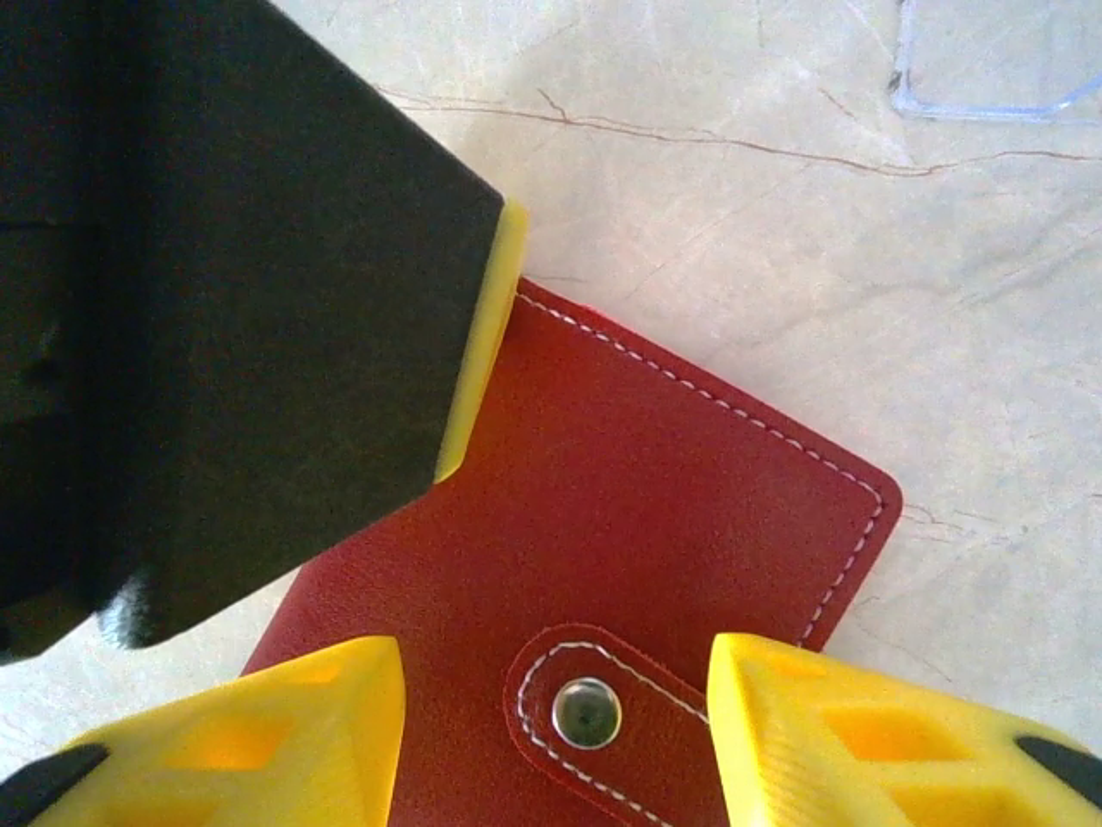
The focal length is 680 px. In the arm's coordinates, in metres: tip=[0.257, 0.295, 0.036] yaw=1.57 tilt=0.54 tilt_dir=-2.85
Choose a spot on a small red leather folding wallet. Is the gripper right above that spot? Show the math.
Small red leather folding wallet: at (655, 517)
Going straight down, the gripper lands at: (565, 648)
Gap right in the picture: about 0.014 m
Gap up in the picture: about 0.020 m
Picture right, in the arm's axes = (cos(yaw), sin(yaw)) = (cos(1.57), sin(1.57)) = (0.001, 1.000)
Picture up, in the arm's axes = (-sin(yaw), cos(yaw)) = (-1.000, 0.001)
Move = gap right * picture right + gap up * picture up = 0.014 * (0.001, 1.000) + 0.020 * (-1.000, 0.001) = (-0.020, 0.014) m
New position = tip + move = (0.257, 0.295) + (-0.020, 0.014) = (0.237, 0.309) m
Length of the move = sqrt((-0.020)^2 + 0.014^2) = 0.024 m
Lined up (within 0.02 m)? 0.024 >= 0.02, so no
